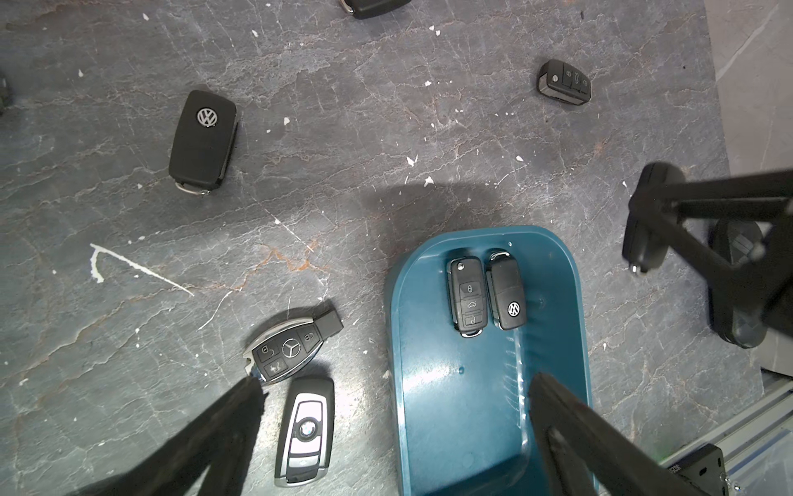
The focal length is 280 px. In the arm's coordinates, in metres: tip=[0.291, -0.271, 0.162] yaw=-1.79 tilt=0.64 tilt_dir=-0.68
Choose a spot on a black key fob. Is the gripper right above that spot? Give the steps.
Black key fob: at (207, 121)
Where the gripper would land: (343, 322)
Offset right in the image: about -0.099 m
Offset up in the image: about 0.139 m
Image right, in the arm's axes = (cos(yaw), sin(yaw)) = (cos(-1.79), sin(-1.79)) = (-0.217, -0.976)
Image up, in the arm's axes = (-sin(yaw), cos(yaw)) = (0.976, -0.217)
Move = offset right * image right + offset up * image up = -0.099 * (-0.217, -0.976) + 0.139 * (0.976, -0.217) = (0.157, 0.066) m
Goal = tip + move = (0.291, -0.271) + (0.157, 0.066) = (0.448, -0.205) m
Distance to move = sqrt(0.157^2 + 0.066^2) = 0.170 m
Lined up (within 0.02 m)? 0.170 >= 0.02, so no
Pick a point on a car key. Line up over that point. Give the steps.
Car key: at (307, 424)
Where the gripper would land: (343, 322)
Offset right in the image: about -0.026 m
Offset up in the image: about -0.068 m
Image right, in the arm's axes = (cos(yaw), sin(yaw)) = (cos(-1.79), sin(-1.79)) = (-0.217, -0.976)
Image up, in the arm's axes = (-sin(yaw), cos(yaw)) = (0.976, -0.217)
Move = offset right * image right + offset up * image up = -0.026 * (-0.217, -0.976) + (-0.068) * (0.976, -0.217) = (-0.061, 0.040) m
Goal = tip + move = (0.291, -0.271) + (-0.061, 0.040) = (0.230, -0.231) m
Distance to move = sqrt((-0.061)^2 + 0.040^2) = 0.073 m
Lined up already (within 0.02 m)? 0.073 >= 0.02, so no
